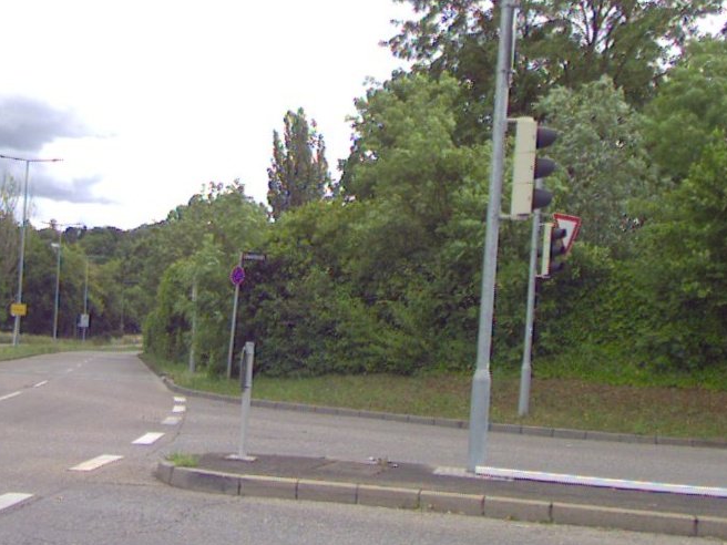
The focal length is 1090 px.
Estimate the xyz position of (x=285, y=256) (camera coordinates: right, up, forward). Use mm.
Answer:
(-1807, 339, 24831)

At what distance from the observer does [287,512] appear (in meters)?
8.42

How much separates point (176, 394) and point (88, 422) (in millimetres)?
7262

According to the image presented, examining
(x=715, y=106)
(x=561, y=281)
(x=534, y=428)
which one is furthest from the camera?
(x=561, y=281)

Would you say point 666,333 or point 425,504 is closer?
point 425,504

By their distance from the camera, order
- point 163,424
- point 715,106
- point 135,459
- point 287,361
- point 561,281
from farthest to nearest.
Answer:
point 287,361, point 561,281, point 715,106, point 163,424, point 135,459

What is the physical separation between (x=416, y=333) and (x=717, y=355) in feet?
17.4

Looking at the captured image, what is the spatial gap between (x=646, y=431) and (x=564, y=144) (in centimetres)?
753

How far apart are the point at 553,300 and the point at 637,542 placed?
46.9 feet

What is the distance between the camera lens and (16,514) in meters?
7.68

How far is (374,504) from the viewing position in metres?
8.89

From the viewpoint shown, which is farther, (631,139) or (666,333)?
(631,139)

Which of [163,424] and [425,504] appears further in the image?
[163,424]

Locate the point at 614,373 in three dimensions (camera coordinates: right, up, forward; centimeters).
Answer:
(433, -176, 2075)

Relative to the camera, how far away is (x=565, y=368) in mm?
21287

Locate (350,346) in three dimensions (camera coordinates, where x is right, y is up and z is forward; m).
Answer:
(-0.32, -1.48, 23.17)

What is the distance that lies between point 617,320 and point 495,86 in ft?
39.2

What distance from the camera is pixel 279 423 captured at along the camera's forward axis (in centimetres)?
1651

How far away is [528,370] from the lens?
21.5 m

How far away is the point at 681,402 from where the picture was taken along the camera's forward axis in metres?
19.5

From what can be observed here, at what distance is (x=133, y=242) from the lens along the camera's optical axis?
7745 cm

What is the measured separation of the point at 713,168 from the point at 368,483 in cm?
1255

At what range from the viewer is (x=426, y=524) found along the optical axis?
825 cm
